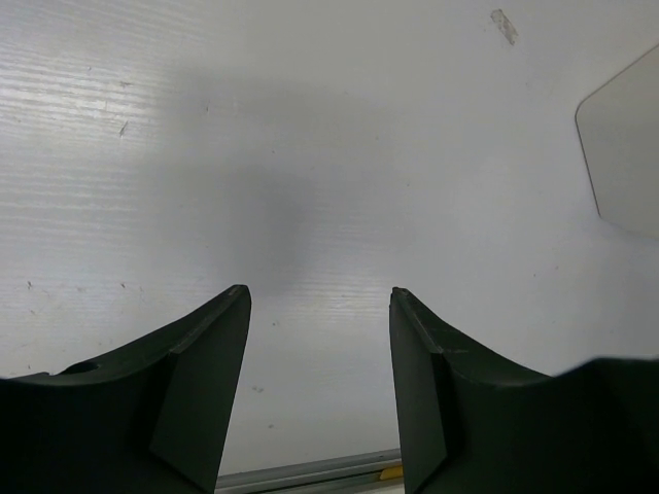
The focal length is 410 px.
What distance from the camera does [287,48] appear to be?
0.254 m

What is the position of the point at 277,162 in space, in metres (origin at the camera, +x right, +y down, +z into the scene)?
(-0.035, -0.060, 0.273)

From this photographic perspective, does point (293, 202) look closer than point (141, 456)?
No

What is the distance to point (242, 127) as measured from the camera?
0.848ft

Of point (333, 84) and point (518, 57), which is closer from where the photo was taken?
point (333, 84)

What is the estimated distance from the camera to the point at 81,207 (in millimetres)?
241

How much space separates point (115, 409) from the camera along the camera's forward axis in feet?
0.205

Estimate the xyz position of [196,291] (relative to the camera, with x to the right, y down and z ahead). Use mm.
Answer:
(-93, 29, 281)

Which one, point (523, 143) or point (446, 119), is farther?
point (523, 143)

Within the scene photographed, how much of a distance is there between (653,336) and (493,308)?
10.66 inches

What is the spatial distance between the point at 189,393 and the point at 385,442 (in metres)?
0.346

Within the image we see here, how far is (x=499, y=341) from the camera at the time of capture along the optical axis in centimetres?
40.2

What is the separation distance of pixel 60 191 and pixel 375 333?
25.0 centimetres

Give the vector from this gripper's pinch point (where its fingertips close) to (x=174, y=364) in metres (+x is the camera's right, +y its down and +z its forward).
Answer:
(-0.026, 0.007, -0.066)

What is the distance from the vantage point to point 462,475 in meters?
0.067

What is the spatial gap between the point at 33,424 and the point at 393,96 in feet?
0.928

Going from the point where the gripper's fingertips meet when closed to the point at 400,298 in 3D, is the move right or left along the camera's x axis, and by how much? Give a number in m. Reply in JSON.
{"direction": "right", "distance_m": 0.028}

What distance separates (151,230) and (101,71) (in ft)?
0.311

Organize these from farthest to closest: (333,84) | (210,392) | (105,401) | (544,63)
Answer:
(544,63) → (333,84) → (210,392) → (105,401)

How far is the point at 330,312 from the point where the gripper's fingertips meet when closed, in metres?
0.177

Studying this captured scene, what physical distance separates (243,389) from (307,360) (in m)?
0.055

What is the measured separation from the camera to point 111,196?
0.803 feet

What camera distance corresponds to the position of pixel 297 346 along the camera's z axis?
322 mm

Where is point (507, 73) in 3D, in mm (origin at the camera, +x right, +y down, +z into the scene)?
(138, -138, 312)

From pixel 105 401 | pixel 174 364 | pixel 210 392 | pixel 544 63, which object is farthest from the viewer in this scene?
pixel 544 63

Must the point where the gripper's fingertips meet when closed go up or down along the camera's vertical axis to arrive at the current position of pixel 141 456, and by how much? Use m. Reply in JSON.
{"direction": "down", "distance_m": 0.020}

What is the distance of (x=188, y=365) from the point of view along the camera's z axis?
0.092m
